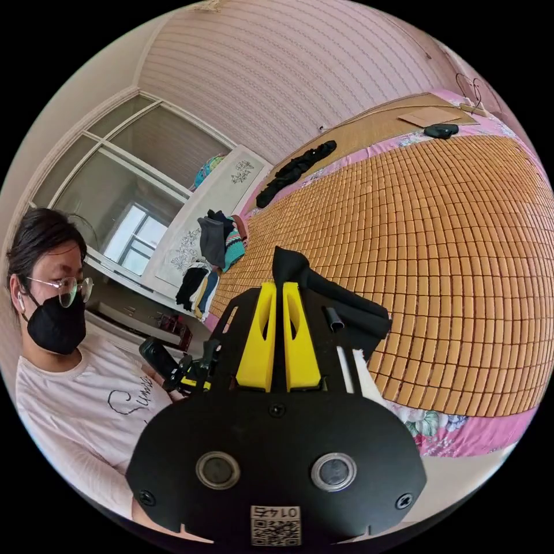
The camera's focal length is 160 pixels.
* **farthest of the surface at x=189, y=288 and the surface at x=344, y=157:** surface at x=189, y=288
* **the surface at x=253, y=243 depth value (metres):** 1.03
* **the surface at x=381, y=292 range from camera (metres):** 0.33
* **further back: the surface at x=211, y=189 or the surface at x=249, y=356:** surface at x=211, y=189
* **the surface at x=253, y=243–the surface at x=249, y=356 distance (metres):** 1.02
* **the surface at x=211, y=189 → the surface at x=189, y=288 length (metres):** 1.08
